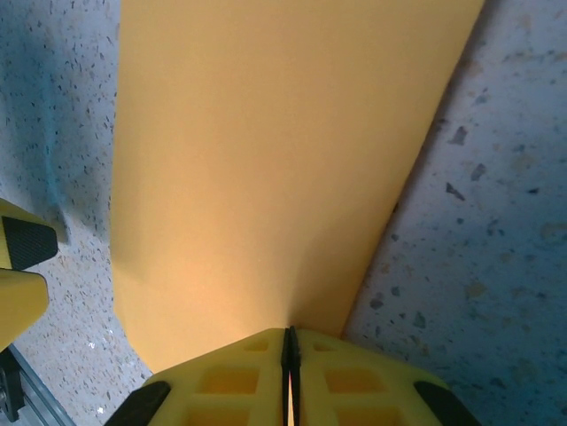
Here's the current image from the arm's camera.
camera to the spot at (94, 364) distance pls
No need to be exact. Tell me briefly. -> Around 0.19 meters.
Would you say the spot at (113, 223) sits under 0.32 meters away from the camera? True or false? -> True
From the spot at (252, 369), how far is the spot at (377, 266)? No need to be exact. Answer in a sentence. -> My estimate is 0.03 meters.
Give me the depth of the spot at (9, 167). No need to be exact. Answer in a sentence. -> That's 0.20 meters.
